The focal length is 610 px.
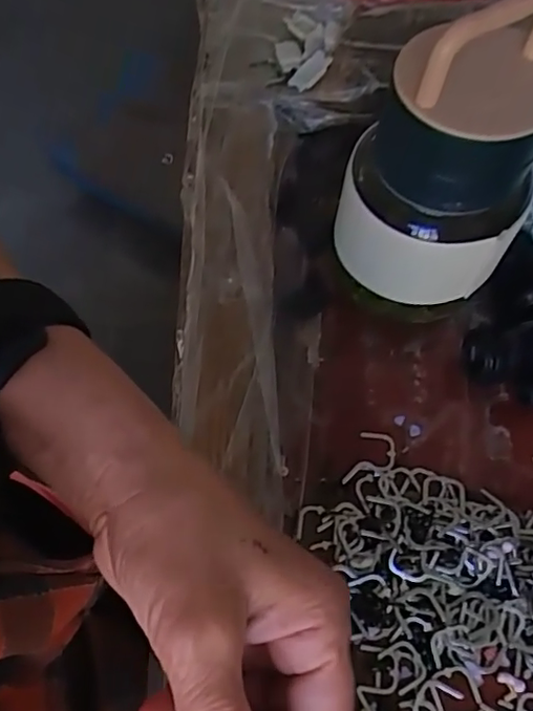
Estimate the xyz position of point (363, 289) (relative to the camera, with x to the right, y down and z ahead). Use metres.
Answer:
(0.047, -0.031, 0.312)

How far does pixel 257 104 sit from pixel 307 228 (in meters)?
0.08

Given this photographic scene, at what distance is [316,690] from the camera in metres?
0.16

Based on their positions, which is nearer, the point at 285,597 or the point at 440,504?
the point at 285,597

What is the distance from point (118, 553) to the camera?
161mm

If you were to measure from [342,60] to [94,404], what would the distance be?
0.27m

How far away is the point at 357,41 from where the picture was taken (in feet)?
1.22

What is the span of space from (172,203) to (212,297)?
1002 mm

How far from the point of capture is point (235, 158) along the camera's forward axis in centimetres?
34.5

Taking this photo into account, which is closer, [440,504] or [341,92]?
[440,504]

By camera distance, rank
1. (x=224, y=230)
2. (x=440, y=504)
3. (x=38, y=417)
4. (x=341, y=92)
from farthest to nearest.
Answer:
(x=341, y=92) > (x=224, y=230) > (x=440, y=504) > (x=38, y=417)

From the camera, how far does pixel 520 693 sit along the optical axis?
0.24 meters

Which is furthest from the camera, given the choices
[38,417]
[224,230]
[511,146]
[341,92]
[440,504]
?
[341,92]

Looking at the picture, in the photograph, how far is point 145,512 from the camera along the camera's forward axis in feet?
0.53

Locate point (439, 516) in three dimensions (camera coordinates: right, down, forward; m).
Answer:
(0.076, 0.073, 0.271)

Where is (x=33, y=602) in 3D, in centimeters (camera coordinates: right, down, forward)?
(-9.4, 9.9, 22.5)

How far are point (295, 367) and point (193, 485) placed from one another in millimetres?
145

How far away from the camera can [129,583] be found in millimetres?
154

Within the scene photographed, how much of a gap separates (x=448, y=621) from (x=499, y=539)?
0.04 meters

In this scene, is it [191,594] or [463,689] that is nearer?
[191,594]

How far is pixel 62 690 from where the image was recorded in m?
0.25

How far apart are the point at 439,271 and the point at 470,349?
54 millimetres

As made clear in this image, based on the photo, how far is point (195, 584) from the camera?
15.1 centimetres
